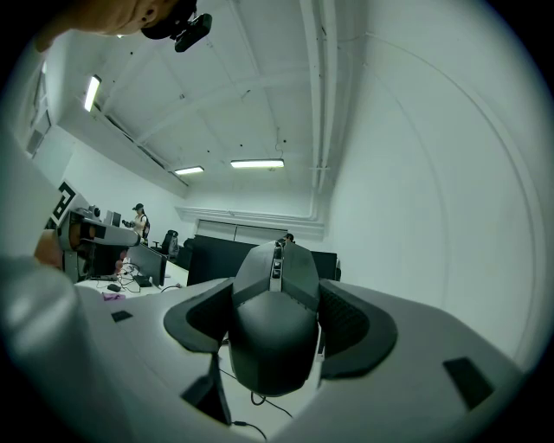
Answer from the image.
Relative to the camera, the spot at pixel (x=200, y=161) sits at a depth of 361 cm.
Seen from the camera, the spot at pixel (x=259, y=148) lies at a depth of 290 cm.
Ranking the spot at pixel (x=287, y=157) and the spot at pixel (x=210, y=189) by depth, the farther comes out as the spot at pixel (x=210, y=189).
